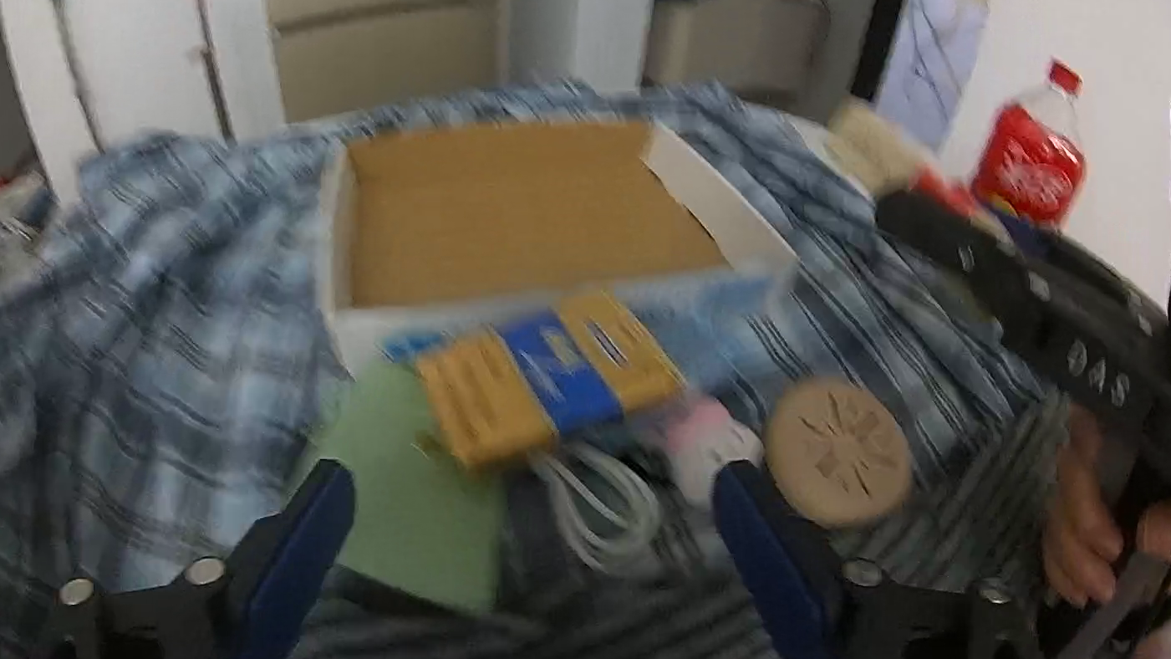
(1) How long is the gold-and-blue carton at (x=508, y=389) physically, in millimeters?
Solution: Estimated 89 millimeters.
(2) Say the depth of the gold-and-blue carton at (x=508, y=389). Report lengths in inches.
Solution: Around 7.3 inches.
